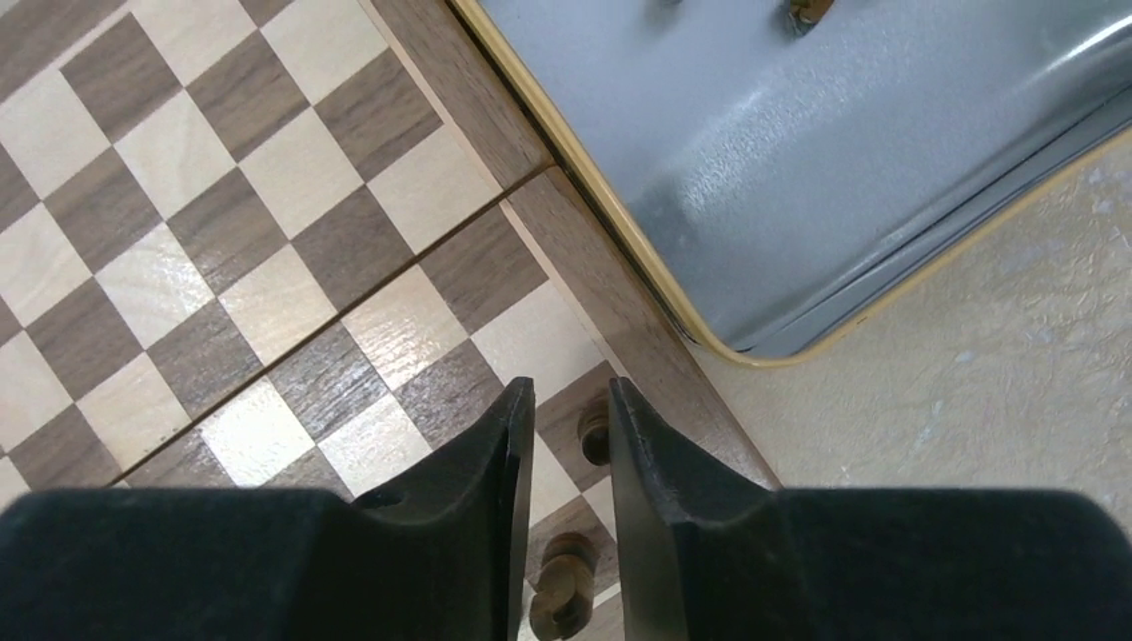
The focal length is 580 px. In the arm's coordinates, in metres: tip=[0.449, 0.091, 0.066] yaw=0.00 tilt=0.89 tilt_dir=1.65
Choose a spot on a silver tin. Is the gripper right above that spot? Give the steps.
Silver tin: pixel (828, 160)
Going straight down, the gripper lands at: (580, 378)
Offset right in the picture ≈ 0.081 m
Offset up in the picture ≈ 0.071 m
Picture right, in the arm's axes = (cos(yaw), sin(yaw)) = (cos(0.00), sin(0.00)) = (1.000, 0.000)
Picture up, in the arm's axes = (-sin(yaw), cos(yaw)) = (0.000, 1.000)
Move = offset right × picture right + offset up × picture up = 0.081 × (1.000, 0.000) + 0.071 × (0.000, 1.000) = (0.081, 0.071) m
Target = tip + move = (0.449, 0.091) + (0.081, 0.071) = (0.530, 0.162) m
Length of the move = √(0.081² + 0.071²) = 0.108 m
Lined up (within 0.02 m)? 0.108 ≥ 0.02, so no
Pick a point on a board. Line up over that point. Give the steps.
Board: pixel (202, 242)
Going straight down, the gripper lands at: (580, 378)
Offset right in the picture ≈ -0.121 m
Offset up in the picture ≈ 0.044 m
Picture right, in the arm's axes = (cos(yaw), sin(yaw)) = (cos(0.00), sin(0.00)) = (1.000, 0.000)
Picture up, in the arm's axes = (-sin(yaw), cos(yaw)) = (0.000, 1.000)
Move = offset right × picture right + offset up × picture up = -0.121 × (1.000, 0.000) + 0.044 × (0.000, 1.000) = (-0.121, 0.044) m
Target = tip + move = (0.449, 0.091) + (-0.121, 0.044) = (0.328, 0.135) m
Length of the move = √((-0.121)² + 0.044²) = 0.129 m
Lined up to begin with (within 0.02 m)? 0.129 ≥ 0.02, so no
